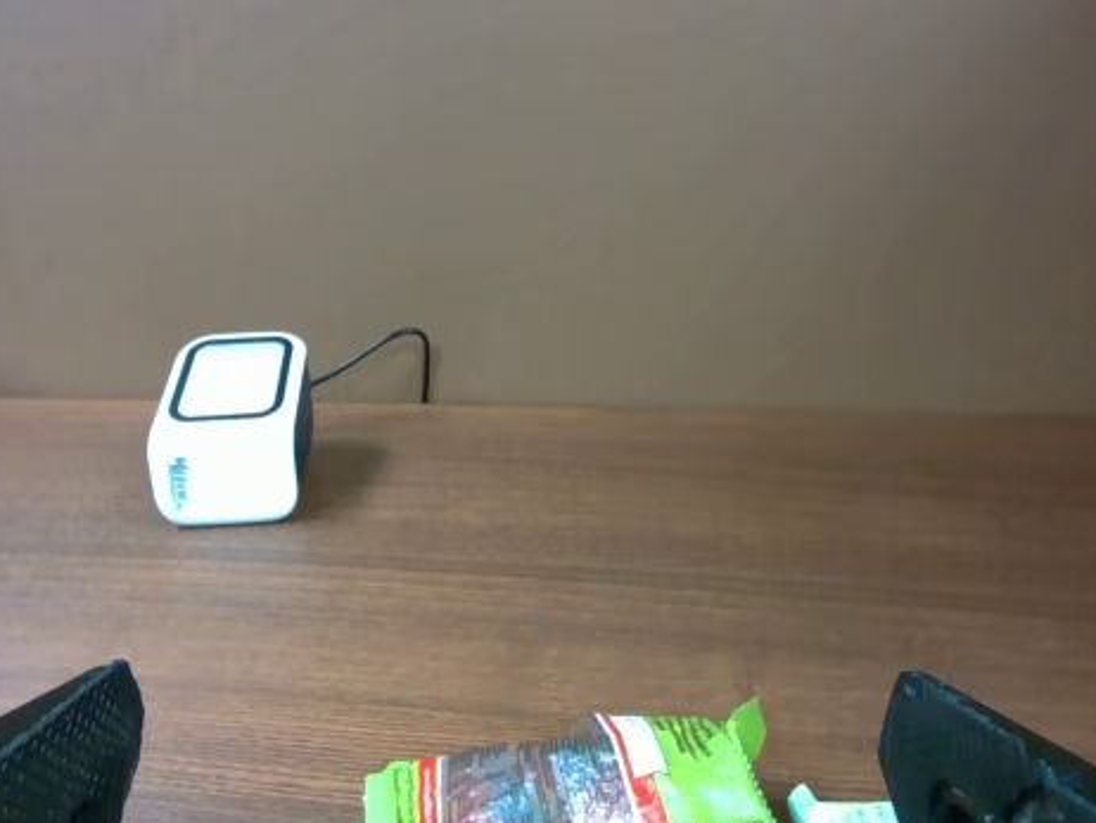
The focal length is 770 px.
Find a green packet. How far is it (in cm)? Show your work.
Location: (632, 786)
Edges: (368, 776), (753, 776)
Apparent size = 753 − 368 = 385 px
Physical size ≈ 12.9 cm
Distance from the camera = focal length × physical size / apparent size = 770 × 12.9 / 385 = 25.8 cm
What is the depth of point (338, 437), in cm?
58.9
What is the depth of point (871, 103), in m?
0.511
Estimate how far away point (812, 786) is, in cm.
29.8
